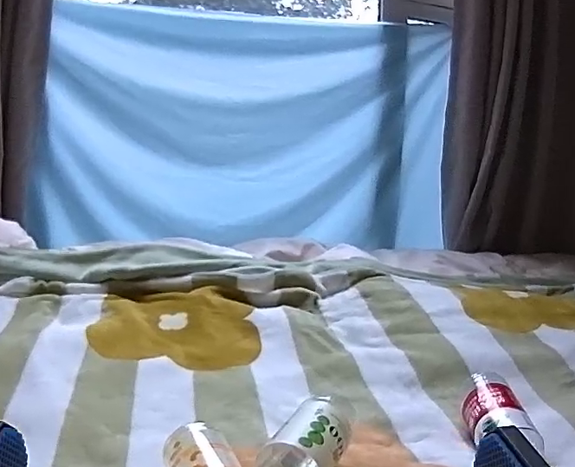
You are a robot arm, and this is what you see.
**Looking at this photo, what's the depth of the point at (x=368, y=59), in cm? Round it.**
132 cm

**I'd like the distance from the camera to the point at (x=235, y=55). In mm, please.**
1261 mm

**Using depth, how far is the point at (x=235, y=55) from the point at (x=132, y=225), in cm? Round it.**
49 cm

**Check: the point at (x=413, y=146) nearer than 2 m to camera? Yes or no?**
Yes

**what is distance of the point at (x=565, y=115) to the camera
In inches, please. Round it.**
49 in

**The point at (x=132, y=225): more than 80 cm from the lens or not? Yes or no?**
Yes

